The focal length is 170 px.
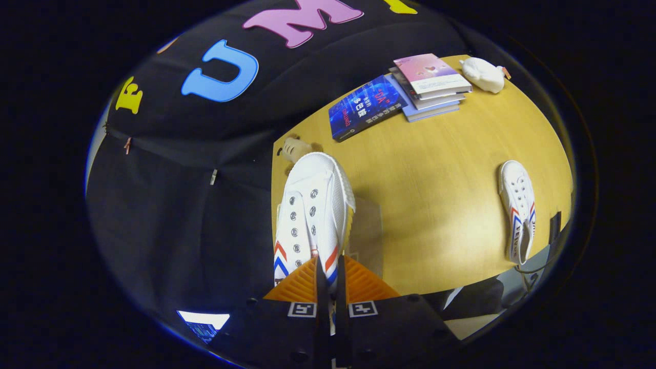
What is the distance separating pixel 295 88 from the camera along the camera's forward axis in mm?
585

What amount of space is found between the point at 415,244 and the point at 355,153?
33.9 centimetres

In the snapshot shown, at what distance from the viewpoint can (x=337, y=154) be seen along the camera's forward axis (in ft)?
1.794

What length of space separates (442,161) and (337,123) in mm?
352

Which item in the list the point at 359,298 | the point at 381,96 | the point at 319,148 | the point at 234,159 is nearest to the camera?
the point at 359,298

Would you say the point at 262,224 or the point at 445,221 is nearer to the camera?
the point at 445,221

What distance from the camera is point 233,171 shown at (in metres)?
0.948

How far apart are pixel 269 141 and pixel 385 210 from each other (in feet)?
2.732

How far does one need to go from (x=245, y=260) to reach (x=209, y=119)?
0.923m

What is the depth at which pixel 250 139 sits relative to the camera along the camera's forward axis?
0.869 metres

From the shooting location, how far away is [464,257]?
0.249m

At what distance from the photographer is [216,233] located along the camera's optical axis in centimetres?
76.4

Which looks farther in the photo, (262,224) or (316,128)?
(262,224)

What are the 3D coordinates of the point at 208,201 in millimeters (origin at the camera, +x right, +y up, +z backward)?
(-741, -72, -796)

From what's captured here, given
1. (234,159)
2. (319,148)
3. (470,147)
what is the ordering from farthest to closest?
(234,159)
(319,148)
(470,147)

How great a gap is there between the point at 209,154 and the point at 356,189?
95.6cm

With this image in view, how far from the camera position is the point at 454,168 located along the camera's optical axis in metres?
0.310

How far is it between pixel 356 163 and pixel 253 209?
31.08 inches

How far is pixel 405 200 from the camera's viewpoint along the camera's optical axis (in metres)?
0.374

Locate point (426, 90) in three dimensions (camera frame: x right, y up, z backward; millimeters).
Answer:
(228, 282, -290)

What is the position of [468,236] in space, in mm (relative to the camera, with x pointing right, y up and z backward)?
(285, -109, -258)

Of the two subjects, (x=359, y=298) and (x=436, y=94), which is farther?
(x=436, y=94)

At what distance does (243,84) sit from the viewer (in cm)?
48.9
